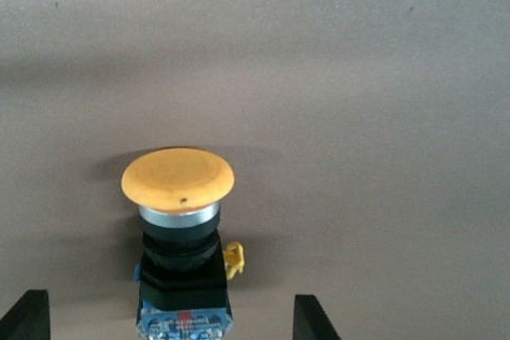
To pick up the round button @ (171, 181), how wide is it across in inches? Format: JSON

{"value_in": 1.5}

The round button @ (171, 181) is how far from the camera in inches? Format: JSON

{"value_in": 5.3}

